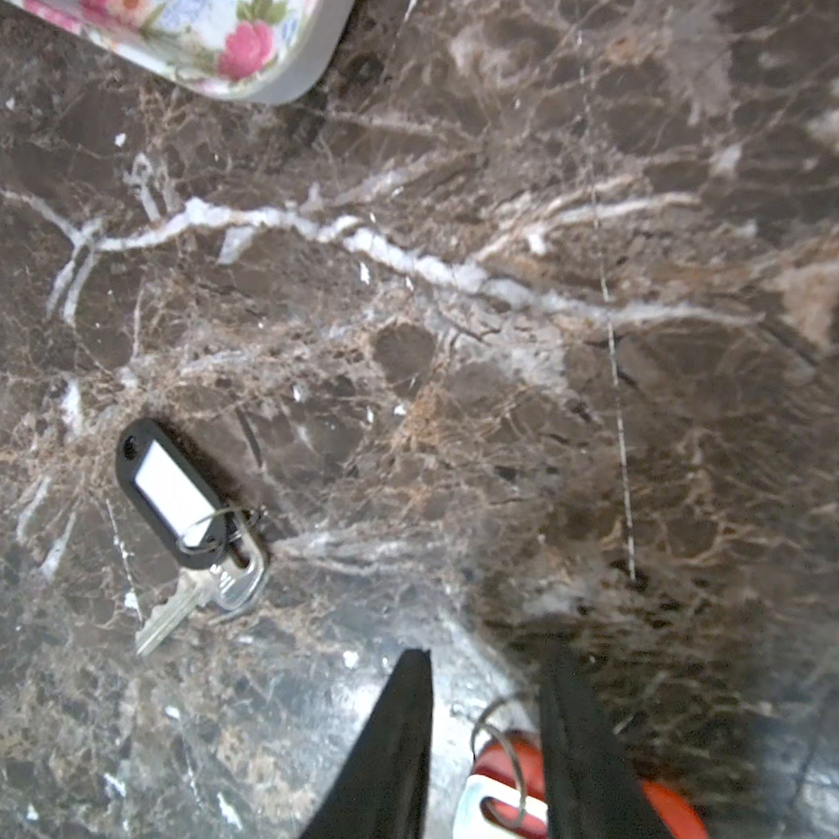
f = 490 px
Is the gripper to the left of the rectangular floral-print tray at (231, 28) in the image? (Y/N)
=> N
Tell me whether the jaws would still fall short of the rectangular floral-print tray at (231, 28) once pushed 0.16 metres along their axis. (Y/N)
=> N
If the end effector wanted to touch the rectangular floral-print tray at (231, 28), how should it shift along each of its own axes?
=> left 0.066 metres / up 0.111 metres / forward 0.097 metres
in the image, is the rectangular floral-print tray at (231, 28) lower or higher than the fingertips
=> higher
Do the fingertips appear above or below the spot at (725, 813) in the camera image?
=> above
